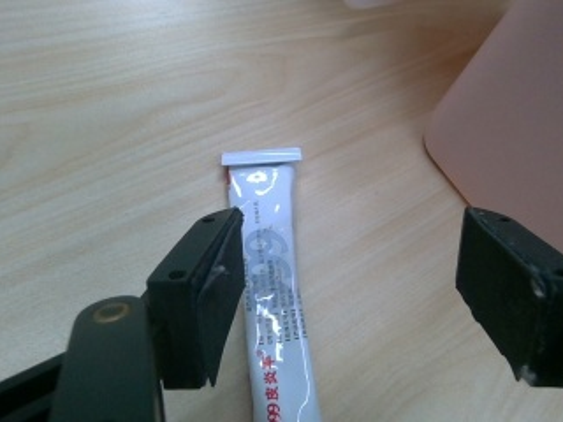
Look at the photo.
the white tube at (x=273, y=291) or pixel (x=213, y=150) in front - The white tube at (x=273, y=291)
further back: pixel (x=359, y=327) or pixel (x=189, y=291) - Pixel (x=359, y=327)
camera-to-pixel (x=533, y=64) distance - 14 centimeters
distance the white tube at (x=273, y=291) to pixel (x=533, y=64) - 13 centimeters
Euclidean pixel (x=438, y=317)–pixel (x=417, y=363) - 2 centimeters
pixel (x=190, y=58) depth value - 19 centimeters
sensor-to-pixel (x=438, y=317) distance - 16 centimeters
